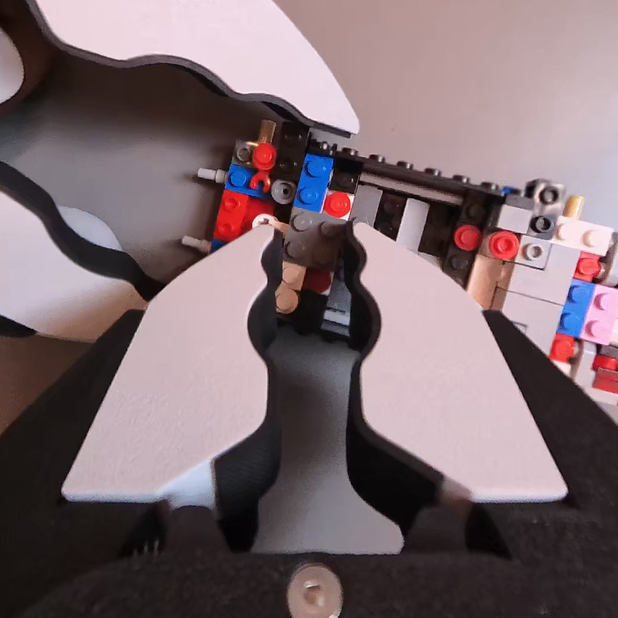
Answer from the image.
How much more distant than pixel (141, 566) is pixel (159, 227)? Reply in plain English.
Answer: Around 11.1 centimeters deeper.
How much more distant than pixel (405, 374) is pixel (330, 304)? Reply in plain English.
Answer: Around 6.8 centimeters deeper.
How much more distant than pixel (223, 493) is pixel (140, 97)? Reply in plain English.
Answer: Around 8.6 centimeters deeper.
